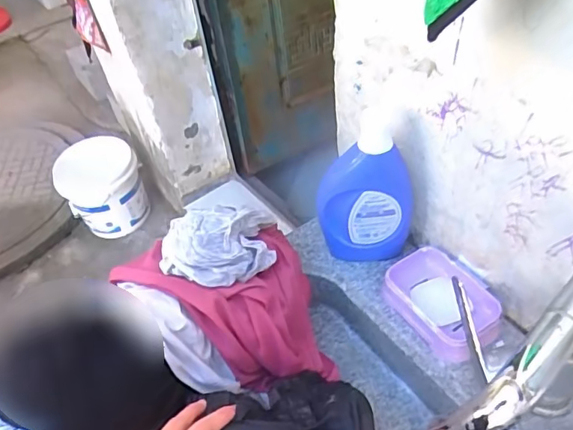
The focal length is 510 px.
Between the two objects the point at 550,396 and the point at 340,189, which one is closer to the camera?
the point at 550,396

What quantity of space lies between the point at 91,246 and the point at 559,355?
6.106 ft

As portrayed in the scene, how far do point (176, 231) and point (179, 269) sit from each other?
4.0 cm

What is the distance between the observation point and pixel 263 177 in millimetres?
1879

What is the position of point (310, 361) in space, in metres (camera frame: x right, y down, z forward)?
(0.028, 0.170, 0.596)

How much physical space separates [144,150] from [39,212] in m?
0.49

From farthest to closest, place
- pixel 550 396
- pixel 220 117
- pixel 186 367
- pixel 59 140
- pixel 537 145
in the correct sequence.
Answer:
pixel 59 140 → pixel 220 117 → pixel 186 367 → pixel 550 396 → pixel 537 145

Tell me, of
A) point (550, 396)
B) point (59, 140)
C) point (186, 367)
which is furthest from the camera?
point (59, 140)

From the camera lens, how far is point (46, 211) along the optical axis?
6.553 feet

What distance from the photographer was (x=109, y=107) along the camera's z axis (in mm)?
2739

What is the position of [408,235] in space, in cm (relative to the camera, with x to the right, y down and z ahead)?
(15.1, 2.6, 62.9)

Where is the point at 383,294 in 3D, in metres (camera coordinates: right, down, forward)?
(0.114, 0.093, 0.595)

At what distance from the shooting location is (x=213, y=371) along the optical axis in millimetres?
565

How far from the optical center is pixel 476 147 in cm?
47.5

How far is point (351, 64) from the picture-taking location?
579mm

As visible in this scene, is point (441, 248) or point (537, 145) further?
point (441, 248)

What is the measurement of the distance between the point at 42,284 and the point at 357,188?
1603mm

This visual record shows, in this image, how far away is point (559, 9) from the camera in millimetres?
346

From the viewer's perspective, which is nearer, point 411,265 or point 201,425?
point 201,425

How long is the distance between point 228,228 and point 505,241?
0.29 meters

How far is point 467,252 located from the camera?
1.883 ft

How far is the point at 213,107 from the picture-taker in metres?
1.66

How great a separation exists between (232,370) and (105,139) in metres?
1.54
